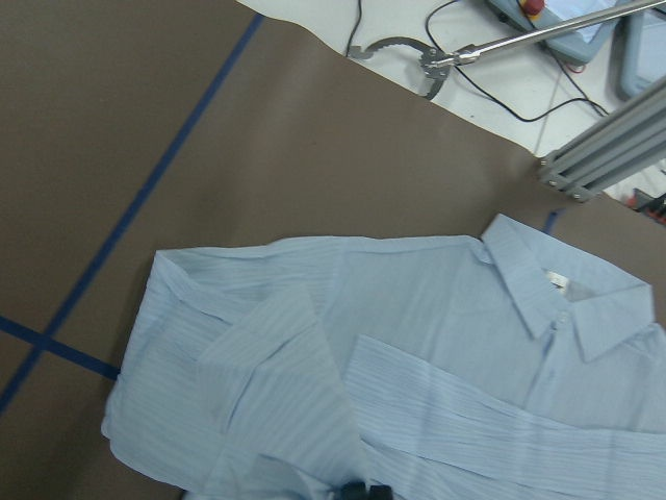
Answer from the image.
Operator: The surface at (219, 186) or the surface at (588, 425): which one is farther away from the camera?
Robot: The surface at (588, 425)
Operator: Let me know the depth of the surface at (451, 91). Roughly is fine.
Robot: 744 millimeters
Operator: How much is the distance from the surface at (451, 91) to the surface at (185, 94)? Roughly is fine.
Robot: 428 millimeters
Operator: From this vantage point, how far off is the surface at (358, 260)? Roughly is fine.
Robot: 510 millimeters
